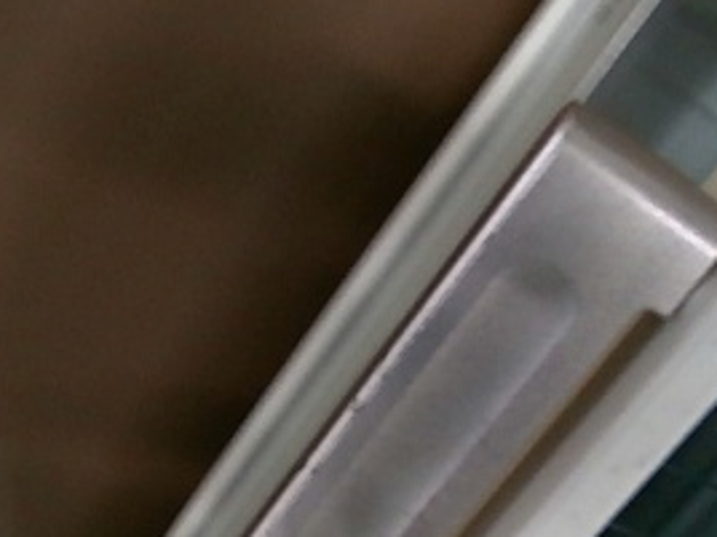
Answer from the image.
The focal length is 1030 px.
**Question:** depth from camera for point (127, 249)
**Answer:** Point (127, 249) appears at a camera distance of 0.296 meters.

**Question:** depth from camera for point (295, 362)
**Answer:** Point (295, 362) appears at a camera distance of 0.302 meters.

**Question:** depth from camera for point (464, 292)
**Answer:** Point (464, 292) appears at a camera distance of 0.141 meters.

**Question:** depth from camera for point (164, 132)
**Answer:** Point (164, 132) appears at a camera distance of 0.282 meters.

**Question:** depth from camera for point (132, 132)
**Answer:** Point (132, 132) appears at a camera distance of 0.278 meters.

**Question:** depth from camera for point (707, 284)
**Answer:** Point (707, 284) appears at a camera distance of 0.145 meters.

